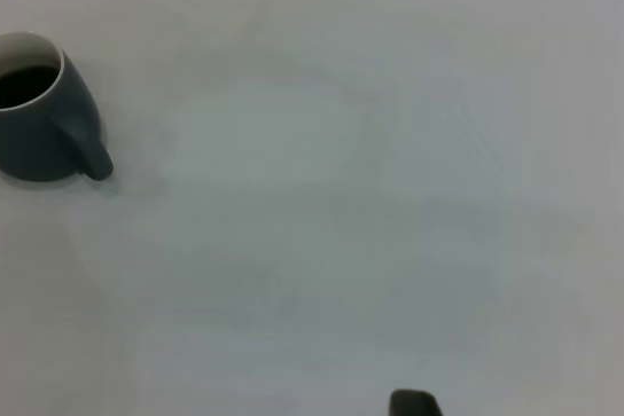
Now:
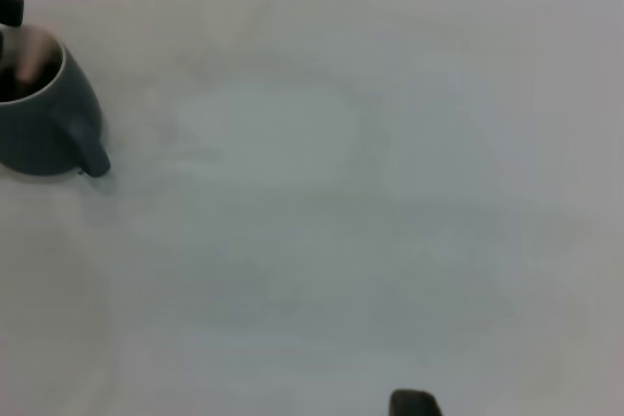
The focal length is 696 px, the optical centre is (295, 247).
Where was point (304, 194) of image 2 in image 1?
[302, 196]
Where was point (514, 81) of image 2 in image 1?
[511, 82]
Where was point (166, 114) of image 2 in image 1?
[165, 118]
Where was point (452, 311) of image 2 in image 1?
[451, 311]
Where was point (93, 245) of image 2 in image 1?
[93, 249]
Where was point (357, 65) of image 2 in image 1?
[354, 68]
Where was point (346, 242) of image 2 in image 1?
[345, 243]
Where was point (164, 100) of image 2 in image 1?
[163, 104]
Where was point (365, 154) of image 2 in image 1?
[363, 155]
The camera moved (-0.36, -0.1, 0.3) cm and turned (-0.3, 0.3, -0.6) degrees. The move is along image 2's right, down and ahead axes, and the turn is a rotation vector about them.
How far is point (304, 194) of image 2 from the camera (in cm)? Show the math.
Match in image 1: (302, 196)
Lens distortion: small
Without the rotation = (302, 196) rotated by (0.3, -0.3, 0.6) degrees = (299, 192)
Parallax in x = 299 - 304 = -5 px, too small to triangulate
Depth by eye ≈ 58.2 cm
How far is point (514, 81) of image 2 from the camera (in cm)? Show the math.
Match in image 1: (511, 82)
Lens distortion: small
Without the rotation = (511, 82) rotated by (0.3, -0.3, 0.6) degrees = (509, 81)
Parallax in x = 509 - 514 = -5 px, too small to triangulate
Depth by eye ≈ 64.9 cm
